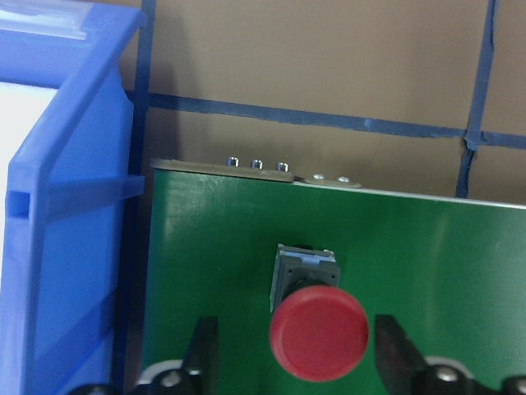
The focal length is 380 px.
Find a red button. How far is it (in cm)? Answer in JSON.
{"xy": [318, 327], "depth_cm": 16.4}
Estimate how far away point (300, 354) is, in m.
0.164
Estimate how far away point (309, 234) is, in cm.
23.9
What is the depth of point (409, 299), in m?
0.242
